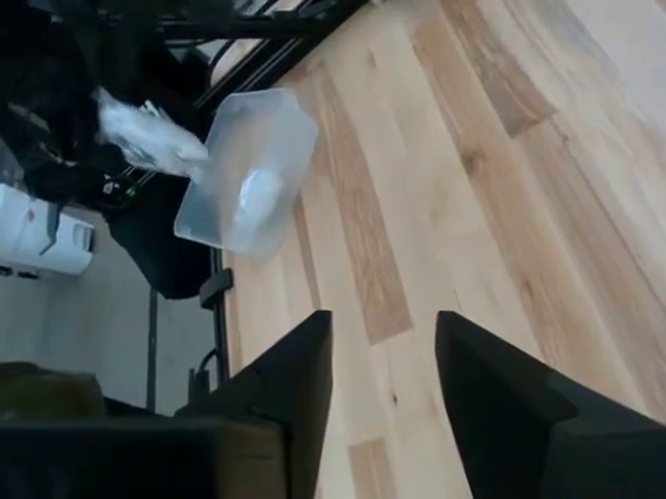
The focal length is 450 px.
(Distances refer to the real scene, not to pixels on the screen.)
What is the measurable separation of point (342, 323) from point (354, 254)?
68 millimetres

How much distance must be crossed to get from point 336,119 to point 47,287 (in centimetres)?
348.3

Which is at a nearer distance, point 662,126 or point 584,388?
point 584,388

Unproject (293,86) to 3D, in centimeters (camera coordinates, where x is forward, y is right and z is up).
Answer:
(59.7, -5.2, 21.6)

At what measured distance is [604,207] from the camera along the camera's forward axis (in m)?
0.31

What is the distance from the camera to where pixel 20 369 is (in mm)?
748

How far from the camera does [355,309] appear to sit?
416 millimetres

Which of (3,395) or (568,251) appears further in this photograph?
(3,395)

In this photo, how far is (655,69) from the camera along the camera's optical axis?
0.31 meters

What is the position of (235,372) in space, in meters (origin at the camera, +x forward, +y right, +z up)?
(0.495, -0.107, -0.135)

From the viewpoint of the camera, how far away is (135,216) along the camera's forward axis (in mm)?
835

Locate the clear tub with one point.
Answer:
[244, 165]

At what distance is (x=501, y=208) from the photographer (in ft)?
1.16

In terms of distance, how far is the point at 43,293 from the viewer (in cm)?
330.5

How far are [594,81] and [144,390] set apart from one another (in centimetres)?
217.6

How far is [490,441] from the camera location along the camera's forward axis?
7.5cm

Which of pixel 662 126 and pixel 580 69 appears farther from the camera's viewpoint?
pixel 580 69

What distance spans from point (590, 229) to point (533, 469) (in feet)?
0.96
